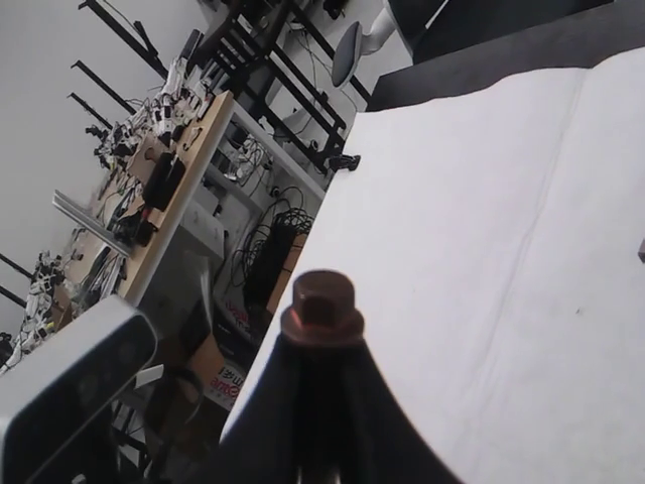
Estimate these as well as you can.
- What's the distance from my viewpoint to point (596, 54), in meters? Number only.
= 0.530
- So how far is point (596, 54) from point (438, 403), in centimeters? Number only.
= 38.8
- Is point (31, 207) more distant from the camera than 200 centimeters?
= Yes.
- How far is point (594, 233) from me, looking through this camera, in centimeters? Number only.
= 42.3
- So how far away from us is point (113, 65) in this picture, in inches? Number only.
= 122.0
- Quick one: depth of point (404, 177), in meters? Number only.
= 0.660
